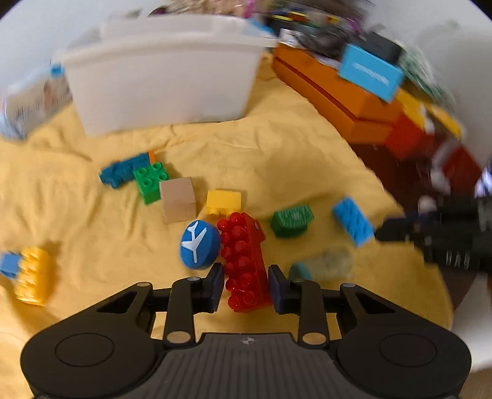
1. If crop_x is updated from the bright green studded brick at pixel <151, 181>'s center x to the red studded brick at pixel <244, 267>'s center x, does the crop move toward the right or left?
Right.
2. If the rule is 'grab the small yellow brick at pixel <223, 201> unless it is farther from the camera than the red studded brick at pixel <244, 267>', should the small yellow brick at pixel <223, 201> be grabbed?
No.
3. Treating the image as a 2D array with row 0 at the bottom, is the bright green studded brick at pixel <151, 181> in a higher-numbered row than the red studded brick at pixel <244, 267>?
Yes.
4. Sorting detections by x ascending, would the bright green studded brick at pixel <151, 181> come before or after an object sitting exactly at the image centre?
Before.
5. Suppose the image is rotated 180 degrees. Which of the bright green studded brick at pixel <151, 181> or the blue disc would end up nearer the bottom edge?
The bright green studded brick.
